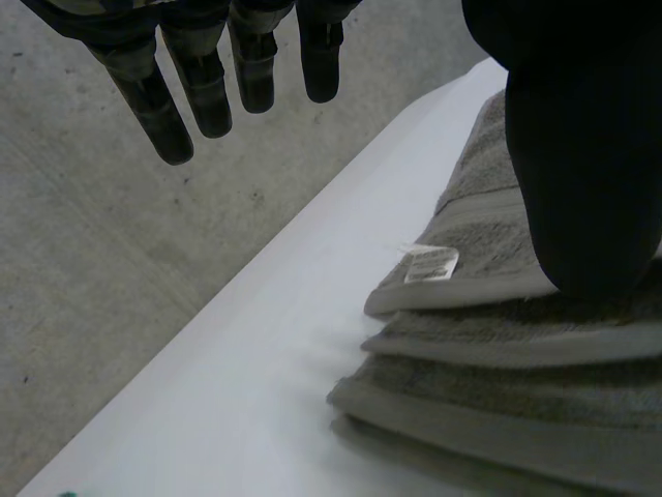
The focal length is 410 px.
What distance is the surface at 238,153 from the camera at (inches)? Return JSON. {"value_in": 27.5}
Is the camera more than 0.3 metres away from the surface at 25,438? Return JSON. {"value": true}
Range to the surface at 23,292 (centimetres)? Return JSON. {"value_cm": 53.2}
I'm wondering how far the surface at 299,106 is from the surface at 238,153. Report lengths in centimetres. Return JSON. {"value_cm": 16.1}
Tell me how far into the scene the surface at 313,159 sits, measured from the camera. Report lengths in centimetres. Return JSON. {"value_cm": 77.9}
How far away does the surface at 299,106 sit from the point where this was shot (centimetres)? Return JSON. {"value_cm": 76.8}
